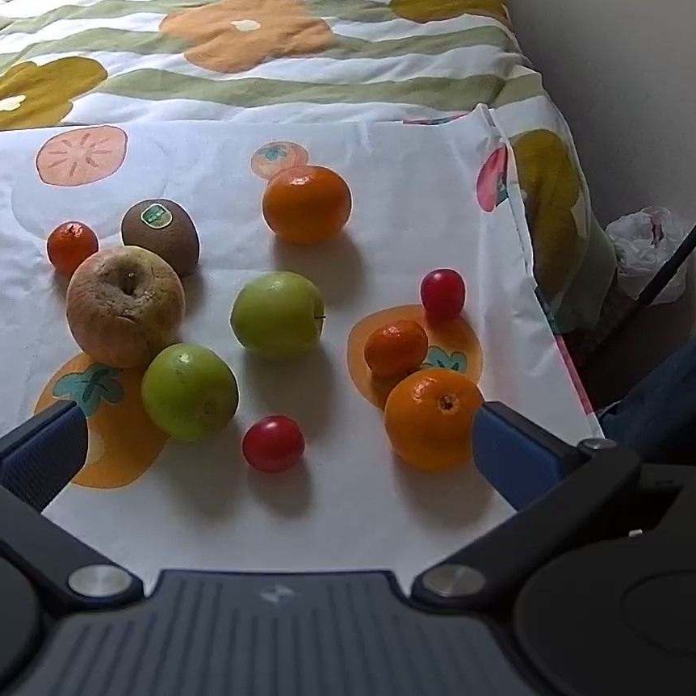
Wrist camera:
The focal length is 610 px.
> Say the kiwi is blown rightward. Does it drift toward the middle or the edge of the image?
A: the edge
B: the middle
B: the middle
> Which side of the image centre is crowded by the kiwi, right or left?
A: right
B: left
B: left
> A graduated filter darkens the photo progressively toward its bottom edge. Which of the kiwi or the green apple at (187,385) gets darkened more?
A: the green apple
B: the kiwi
A: the green apple
